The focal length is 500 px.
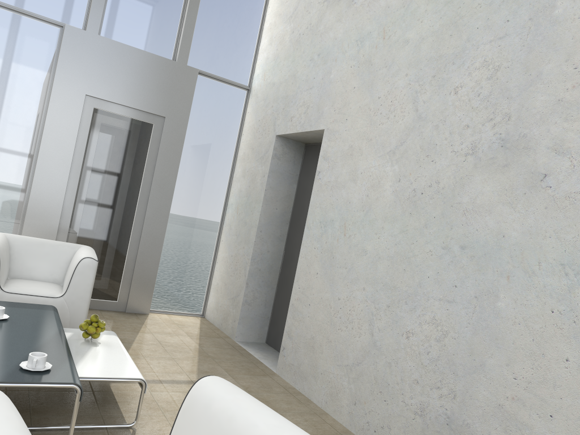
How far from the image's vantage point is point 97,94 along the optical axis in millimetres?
4965

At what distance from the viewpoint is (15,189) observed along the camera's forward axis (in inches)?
189

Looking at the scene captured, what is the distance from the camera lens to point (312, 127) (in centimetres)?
443

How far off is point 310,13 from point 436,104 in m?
2.26

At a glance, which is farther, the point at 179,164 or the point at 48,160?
the point at 179,164

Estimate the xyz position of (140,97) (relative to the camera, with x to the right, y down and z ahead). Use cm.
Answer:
(-154, -124, 516)

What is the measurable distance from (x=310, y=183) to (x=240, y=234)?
3.17ft

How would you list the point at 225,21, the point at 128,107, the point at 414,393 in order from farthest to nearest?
1. the point at 225,21
2. the point at 128,107
3. the point at 414,393

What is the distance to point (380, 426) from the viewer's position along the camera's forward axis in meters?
3.07

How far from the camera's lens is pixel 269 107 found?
5.29 meters

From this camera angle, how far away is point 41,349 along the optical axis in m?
2.52

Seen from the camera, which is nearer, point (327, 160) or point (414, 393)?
point (414, 393)

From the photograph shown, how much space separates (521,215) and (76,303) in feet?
10.4

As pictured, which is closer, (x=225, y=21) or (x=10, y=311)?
(x=10, y=311)

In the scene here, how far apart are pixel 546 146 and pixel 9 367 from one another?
269 centimetres

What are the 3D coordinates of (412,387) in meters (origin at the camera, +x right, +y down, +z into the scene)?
(0.71, 0.98, 2.91)

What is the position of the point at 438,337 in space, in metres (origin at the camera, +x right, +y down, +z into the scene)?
(0.83, 0.67, 2.81)

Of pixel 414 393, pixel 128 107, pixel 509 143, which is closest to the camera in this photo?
pixel 509 143

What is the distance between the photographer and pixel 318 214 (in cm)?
410

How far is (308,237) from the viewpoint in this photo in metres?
4.17

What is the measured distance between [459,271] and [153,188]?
3533 mm

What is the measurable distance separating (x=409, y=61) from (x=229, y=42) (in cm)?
285

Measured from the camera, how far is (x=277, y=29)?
18.0ft
